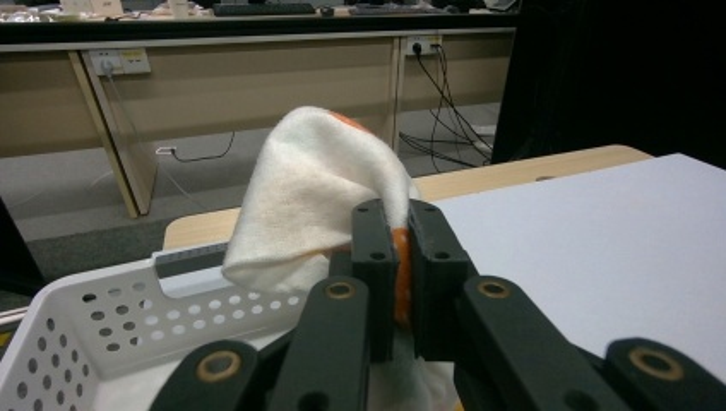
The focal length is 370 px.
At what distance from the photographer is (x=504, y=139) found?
1607mm

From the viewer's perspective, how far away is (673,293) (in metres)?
0.358

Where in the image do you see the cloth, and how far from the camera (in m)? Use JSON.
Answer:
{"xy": [303, 194], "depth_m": 0.119}

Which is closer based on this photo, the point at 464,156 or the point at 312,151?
the point at 312,151

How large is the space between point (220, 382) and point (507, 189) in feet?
1.730

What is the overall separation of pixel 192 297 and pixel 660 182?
25.51 inches

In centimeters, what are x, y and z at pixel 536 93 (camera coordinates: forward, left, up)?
(145.9, -68.5, 44.5)

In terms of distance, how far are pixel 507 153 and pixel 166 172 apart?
5.919 feet

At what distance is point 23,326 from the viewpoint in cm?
20.8

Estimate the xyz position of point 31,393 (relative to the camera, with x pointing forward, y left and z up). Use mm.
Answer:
(197, 176, -100)

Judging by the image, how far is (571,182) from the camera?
0.551 metres

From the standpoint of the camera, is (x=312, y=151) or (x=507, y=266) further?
(x=507, y=266)

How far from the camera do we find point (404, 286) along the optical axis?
0.093 meters

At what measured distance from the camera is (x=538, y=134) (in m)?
1.506

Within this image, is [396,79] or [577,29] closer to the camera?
[577,29]

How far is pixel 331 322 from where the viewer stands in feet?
0.205

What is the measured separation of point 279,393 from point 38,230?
6.880 ft

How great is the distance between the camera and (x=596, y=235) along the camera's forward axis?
437 mm
